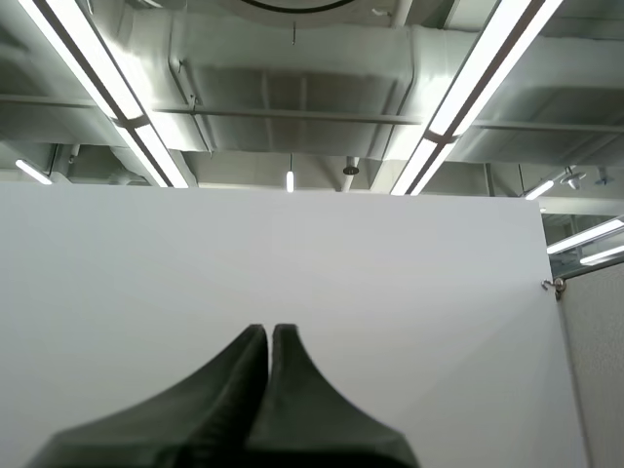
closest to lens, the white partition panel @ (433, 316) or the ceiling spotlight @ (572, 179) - The white partition panel.
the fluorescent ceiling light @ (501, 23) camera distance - 143 centimetres.
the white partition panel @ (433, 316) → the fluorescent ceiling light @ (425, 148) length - 186 centimetres.
